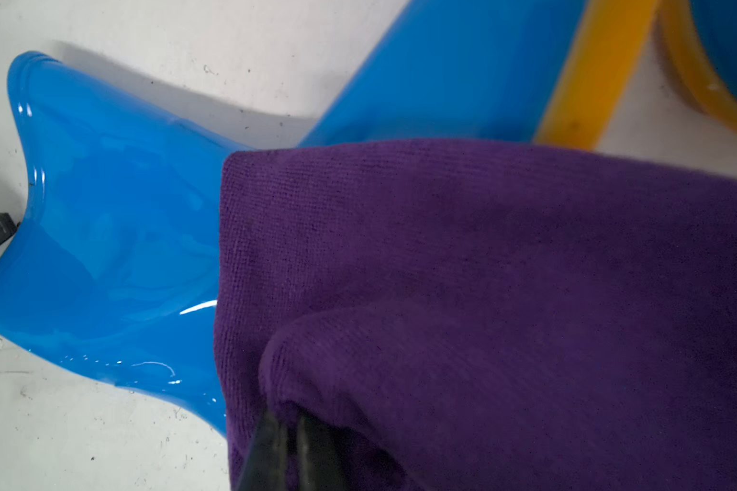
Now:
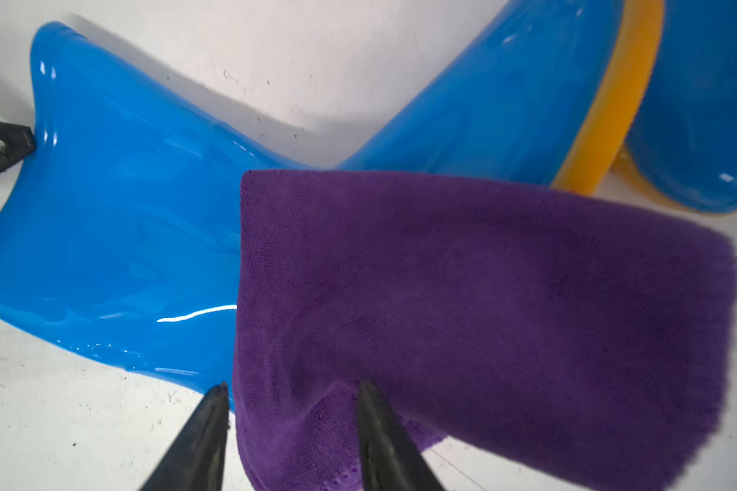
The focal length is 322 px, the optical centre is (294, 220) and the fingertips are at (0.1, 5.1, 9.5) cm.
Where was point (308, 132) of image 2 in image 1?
[295, 118]
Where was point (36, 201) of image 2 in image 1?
[36, 231]
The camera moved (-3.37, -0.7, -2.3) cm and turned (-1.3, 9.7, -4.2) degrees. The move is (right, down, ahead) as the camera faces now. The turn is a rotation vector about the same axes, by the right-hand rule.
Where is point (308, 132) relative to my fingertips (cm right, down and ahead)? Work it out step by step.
Same point in image 1: (295, 118)
Lens distortion: small
Corrected for the turn = (295, 118) rotated by (1.3, -9.7, 4.2) degrees = (248, 107)
Parallax in x = 248 - 308 = -60 px
Pixels from centre = 248 - 294 = -46 px
Depth = (focal length · move right - pixels from centre · move ahead) / parallax = (322 · (-3.37) - (-46) · (-2.3)) / (-60) = (-1085.14 - 105.8) / (-60) = -1190.94 / (-60) = 19.8 cm
Right of the camera ≈ 0.9 cm
Down from the camera ≈ -5.0 cm
From the fingertips = (right, down, depth) - fingertips = (0.9, -5.0, 19.8) - (0.1, 5.1, 9.5) = (0.8, -10.1, 10.3) cm
Between the fingers? no
